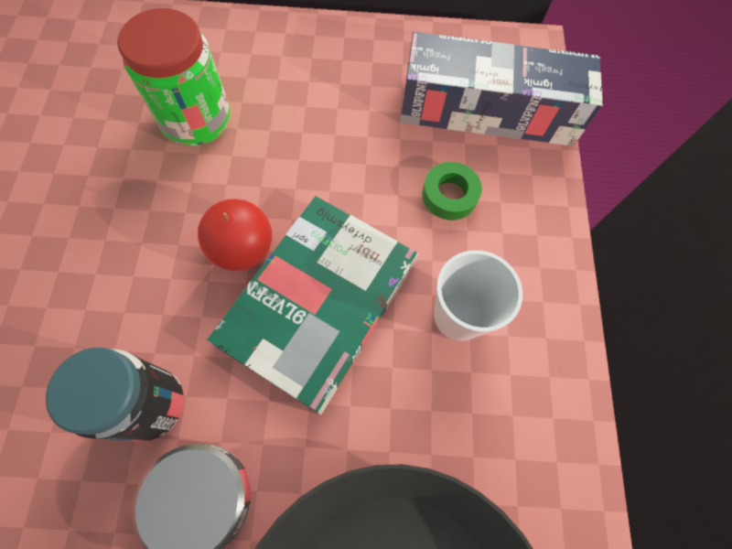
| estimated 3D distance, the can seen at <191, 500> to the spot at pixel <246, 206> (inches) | 9.7 |
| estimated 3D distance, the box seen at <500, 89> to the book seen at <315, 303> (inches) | 11.2 |
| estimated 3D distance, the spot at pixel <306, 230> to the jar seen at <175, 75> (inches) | 7.1 |
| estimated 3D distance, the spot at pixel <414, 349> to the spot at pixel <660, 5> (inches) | 85.3 |
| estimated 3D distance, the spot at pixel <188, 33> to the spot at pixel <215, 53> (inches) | 5.9 |
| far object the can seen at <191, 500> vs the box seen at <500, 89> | box |
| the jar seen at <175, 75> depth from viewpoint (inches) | 16.6 |
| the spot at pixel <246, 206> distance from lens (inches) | 16.7 |
